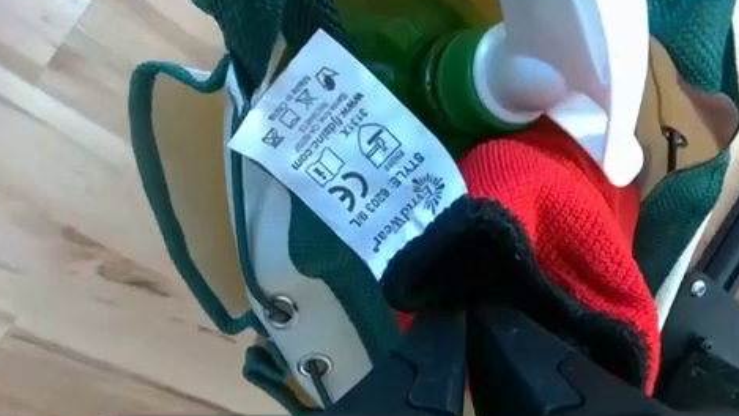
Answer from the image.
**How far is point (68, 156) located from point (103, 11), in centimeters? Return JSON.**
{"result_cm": 6.3}

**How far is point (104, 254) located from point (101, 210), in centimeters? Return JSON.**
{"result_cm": 2.0}

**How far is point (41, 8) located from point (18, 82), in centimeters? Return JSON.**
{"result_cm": 3.2}

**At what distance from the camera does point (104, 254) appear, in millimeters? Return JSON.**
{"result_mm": 240}

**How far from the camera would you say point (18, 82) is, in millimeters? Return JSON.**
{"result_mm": 223}

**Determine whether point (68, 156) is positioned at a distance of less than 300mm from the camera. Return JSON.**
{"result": true}

